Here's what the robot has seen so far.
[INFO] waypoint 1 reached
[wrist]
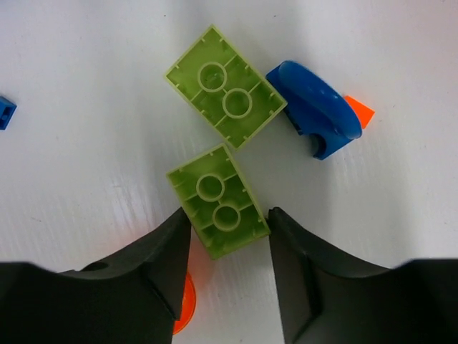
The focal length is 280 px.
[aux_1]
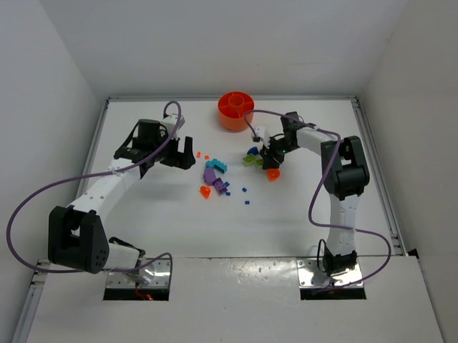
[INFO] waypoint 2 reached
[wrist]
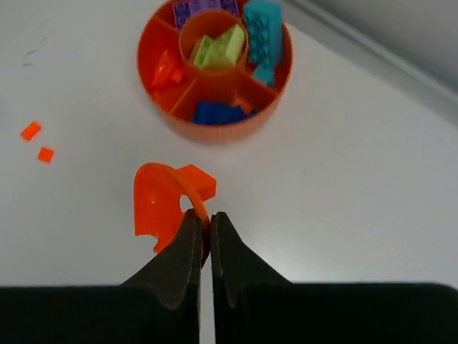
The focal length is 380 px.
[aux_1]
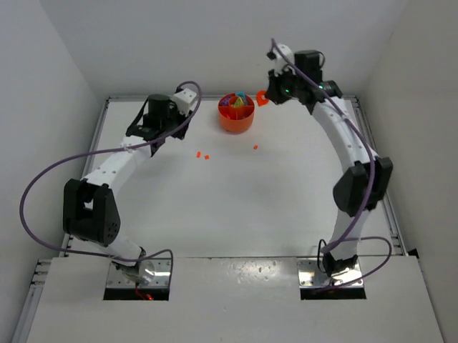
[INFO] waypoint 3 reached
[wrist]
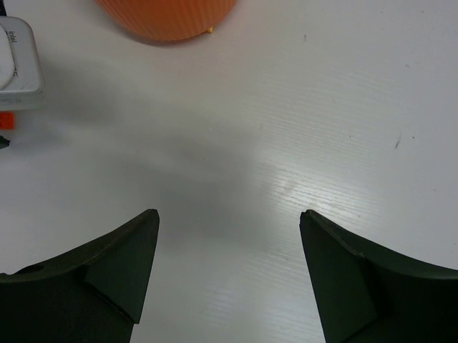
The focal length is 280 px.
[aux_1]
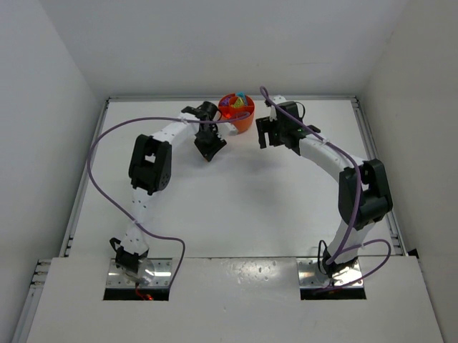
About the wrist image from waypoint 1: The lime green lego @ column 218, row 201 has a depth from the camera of 12.8 cm.
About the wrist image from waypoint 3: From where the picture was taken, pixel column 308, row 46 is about 26.6 cm away.
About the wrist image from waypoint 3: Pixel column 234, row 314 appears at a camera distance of 27.3 cm.
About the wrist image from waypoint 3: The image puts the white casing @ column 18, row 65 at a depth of 13.7 cm.
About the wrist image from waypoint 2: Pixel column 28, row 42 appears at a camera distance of 45.7 cm.
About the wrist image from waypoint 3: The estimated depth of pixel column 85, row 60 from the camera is 26.9 cm.
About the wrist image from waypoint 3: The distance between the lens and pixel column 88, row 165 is 27.2 cm.
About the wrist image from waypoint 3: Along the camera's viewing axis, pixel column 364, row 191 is 26.8 cm out.
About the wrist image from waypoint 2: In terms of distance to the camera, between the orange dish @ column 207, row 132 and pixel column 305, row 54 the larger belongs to pixel column 305, row 54.
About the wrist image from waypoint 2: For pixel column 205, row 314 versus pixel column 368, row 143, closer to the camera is pixel column 205, row 314.
